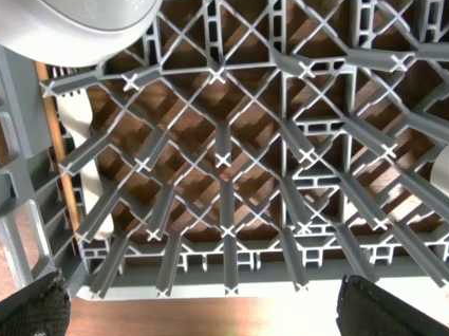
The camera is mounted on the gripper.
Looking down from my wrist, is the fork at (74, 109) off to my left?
yes
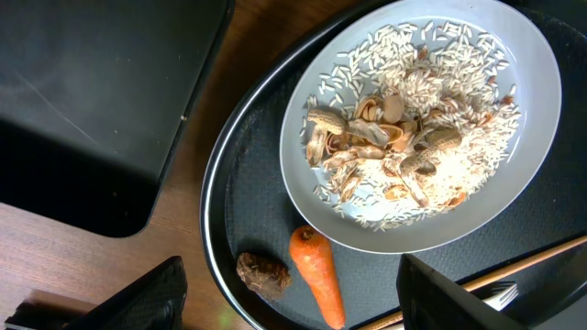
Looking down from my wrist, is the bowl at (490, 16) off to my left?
no
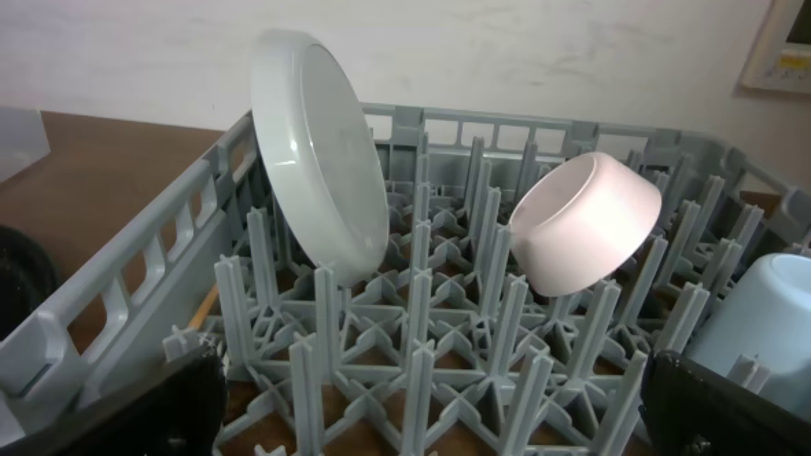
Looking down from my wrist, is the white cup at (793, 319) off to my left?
no
